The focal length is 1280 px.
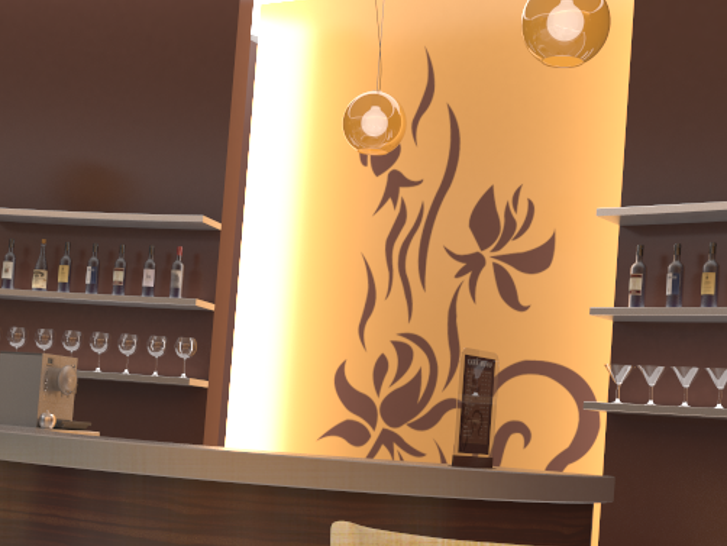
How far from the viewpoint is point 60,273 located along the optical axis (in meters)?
7.06

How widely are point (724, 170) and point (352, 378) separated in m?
2.54

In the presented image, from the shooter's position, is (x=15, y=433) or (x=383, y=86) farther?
(x=383, y=86)

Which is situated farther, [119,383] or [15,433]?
[119,383]

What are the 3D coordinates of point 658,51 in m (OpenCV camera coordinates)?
(1.35, -1.01, 6.09)

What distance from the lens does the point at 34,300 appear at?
719 cm

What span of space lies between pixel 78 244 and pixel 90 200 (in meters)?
0.26

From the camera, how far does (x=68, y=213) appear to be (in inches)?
275

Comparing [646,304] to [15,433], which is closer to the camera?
[15,433]

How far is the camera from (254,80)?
8872mm

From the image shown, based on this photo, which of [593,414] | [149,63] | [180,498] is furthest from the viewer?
[149,63]

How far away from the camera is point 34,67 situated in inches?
291

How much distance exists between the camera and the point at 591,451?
22.1 feet

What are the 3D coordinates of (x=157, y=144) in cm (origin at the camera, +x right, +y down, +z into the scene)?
(-116, -72, 722)

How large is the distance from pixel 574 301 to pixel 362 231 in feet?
4.43

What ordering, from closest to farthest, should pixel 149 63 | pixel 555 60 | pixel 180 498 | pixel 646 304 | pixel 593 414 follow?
pixel 180 498
pixel 555 60
pixel 646 304
pixel 593 414
pixel 149 63

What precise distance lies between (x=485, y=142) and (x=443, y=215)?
18.1 inches

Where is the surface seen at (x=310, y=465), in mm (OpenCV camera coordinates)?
(-168, 613, 4056)

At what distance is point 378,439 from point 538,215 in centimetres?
154

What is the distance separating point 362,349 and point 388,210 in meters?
0.82

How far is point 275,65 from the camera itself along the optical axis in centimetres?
798

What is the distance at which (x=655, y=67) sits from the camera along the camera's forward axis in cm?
609

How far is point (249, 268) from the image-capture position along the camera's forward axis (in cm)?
785
